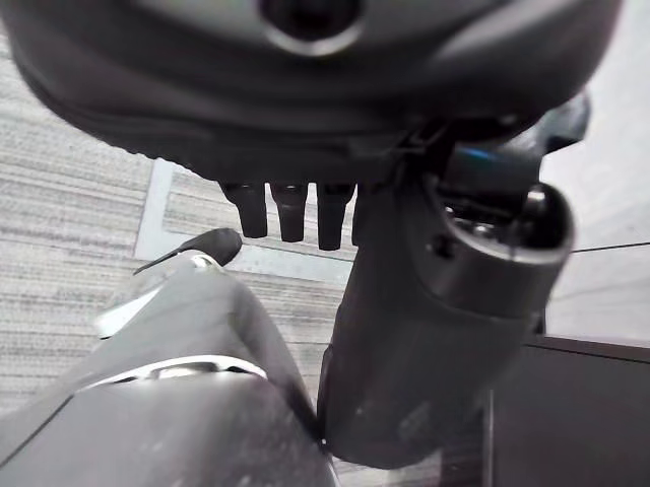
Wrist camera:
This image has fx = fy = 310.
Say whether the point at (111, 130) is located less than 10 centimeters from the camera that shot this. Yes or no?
yes
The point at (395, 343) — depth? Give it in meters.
approx. 0.079 meters
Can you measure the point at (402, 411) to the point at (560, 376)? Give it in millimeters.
approx. 450 millimeters
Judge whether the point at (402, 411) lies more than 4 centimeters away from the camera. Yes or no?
yes
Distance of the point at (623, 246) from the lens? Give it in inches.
approx. 30.4 inches
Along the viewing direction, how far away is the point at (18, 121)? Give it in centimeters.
approx. 49.3 centimeters
